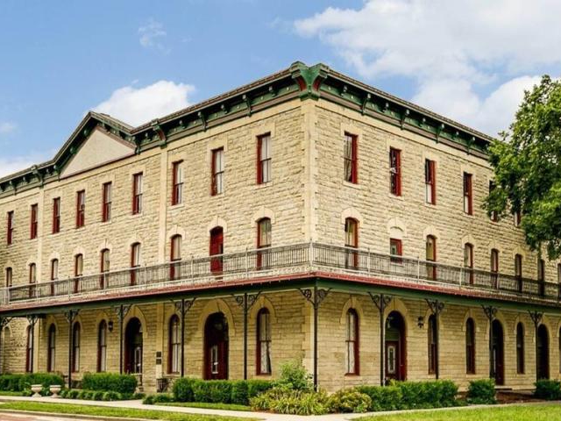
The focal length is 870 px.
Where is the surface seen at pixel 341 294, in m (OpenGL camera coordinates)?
(2.07, -2.84, -29.57)

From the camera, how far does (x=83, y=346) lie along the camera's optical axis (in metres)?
39.7

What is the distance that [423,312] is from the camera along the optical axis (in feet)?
109

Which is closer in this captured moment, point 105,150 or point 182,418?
point 182,418

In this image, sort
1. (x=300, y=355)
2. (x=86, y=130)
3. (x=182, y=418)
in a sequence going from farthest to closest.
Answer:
(x=86, y=130) > (x=300, y=355) > (x=182, y=418)

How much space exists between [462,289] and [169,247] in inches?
465

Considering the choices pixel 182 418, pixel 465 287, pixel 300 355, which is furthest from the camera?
pixel 465 287

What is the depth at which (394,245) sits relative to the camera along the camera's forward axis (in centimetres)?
3286

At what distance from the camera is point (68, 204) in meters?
43.0

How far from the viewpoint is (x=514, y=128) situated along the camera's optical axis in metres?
34.9

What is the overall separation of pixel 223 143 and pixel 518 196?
39.1 ft

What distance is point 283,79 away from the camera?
100 feet

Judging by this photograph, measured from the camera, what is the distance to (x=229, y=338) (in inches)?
1250

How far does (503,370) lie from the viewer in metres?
37.4

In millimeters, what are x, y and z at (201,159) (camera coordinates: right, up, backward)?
(-3110, 2017, -34604)

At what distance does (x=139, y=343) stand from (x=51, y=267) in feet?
28.6

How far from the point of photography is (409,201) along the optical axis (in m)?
33.8

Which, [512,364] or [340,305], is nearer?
[340,305]

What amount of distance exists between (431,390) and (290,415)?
6.02 metres

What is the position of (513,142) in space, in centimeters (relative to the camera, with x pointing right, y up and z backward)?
(951, 278, -3523)

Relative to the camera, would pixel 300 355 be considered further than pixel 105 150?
No

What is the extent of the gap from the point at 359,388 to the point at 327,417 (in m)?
2.97

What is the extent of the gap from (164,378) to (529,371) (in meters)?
16.5
